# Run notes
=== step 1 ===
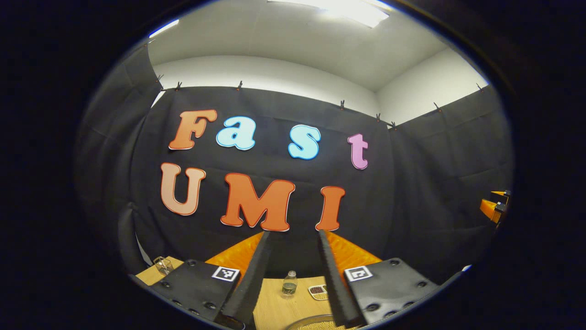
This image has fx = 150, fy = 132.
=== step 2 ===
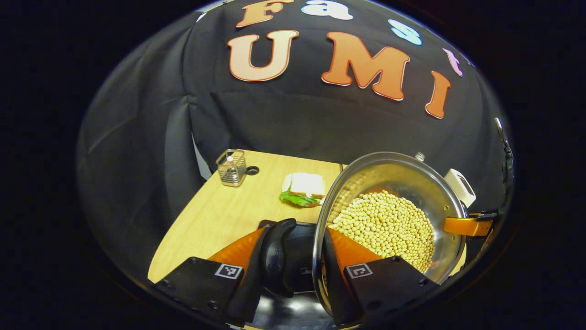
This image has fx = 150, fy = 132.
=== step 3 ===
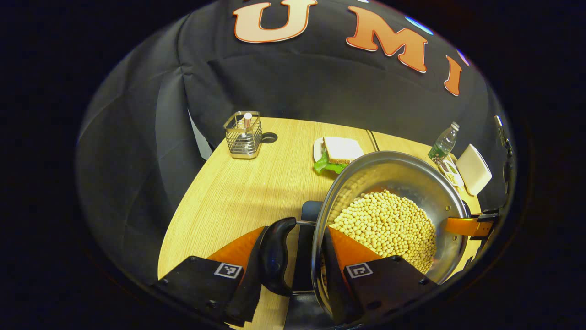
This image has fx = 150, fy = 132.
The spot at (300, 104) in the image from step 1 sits 724mm from the camera.
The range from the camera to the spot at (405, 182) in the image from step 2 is 188mm.
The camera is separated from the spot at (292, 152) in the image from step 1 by 641mm.
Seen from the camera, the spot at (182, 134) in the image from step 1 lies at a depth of 564mm.
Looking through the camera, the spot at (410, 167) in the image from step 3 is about 172mm away.
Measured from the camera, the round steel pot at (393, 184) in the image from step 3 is 195mm away.
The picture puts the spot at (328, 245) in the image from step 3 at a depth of 96mm.
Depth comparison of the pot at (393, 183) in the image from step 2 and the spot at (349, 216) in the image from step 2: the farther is the pot at (393, 183) in the image from step 2.
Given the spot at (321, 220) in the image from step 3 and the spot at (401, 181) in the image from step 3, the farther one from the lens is the spot at (401, 181) in the image from step 3.
